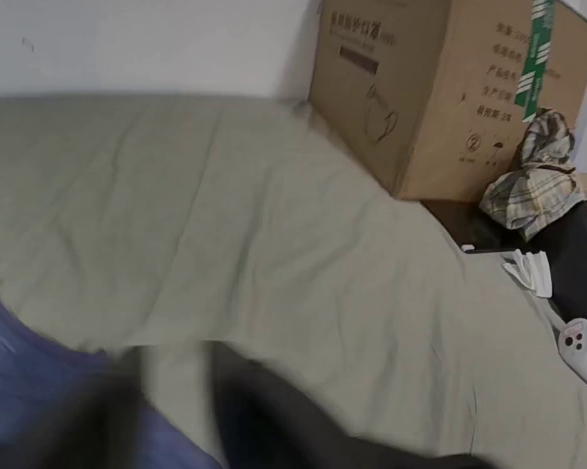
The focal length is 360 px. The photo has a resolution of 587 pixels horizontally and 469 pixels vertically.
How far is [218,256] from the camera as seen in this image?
0.466m

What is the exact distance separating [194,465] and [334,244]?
368mm

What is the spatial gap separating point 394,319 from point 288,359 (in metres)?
0.162

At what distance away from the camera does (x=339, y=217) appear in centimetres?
61.0

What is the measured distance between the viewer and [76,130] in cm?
67.3

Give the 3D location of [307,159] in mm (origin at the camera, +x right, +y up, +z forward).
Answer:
(34, 161, 769)

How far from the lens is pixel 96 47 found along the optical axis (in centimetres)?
84.4

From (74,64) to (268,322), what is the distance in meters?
0.984

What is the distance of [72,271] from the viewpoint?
375mm

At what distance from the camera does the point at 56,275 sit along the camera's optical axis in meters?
0.363

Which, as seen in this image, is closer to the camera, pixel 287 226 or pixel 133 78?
pixel 287 226

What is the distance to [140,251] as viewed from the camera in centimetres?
43.5

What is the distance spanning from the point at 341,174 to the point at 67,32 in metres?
0.888

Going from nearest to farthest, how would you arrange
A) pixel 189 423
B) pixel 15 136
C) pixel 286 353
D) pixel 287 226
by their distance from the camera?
1. pixel 189 423
2. pixel 286 353
3. pixel 287 226
4. pixel 15 136

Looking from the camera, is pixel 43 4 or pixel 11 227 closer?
pixel 11 227

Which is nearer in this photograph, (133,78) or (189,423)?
(189,423)

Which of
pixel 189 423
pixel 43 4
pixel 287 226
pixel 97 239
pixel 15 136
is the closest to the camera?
pixel 189 423

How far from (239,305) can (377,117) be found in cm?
54.9

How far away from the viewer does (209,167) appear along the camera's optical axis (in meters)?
0.648

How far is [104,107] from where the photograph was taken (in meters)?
0.811

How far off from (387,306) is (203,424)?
0.281 metres

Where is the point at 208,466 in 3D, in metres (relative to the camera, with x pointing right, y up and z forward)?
(-0.056, -0.198, 0.258)

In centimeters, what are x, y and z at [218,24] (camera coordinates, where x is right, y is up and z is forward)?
(-19.2, 62.8, 92.5)
